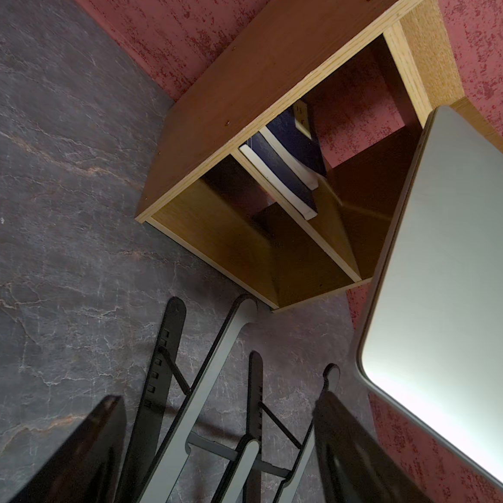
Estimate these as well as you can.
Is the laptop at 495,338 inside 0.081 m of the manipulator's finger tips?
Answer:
No.
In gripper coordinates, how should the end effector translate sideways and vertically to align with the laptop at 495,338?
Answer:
Right 0.156 m and down 0.031 m.
